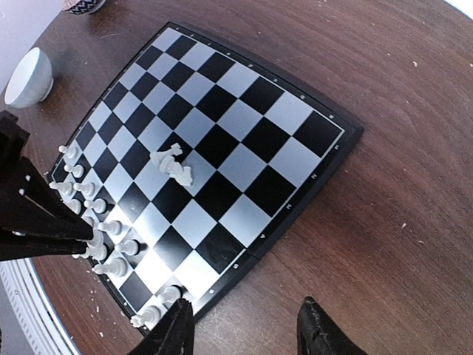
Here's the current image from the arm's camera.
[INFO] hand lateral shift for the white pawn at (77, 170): left: 19.7 centimetres
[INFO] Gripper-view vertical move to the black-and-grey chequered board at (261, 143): up
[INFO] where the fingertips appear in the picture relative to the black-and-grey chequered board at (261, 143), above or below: below
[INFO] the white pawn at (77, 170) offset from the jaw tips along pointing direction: 17.5 centimetres
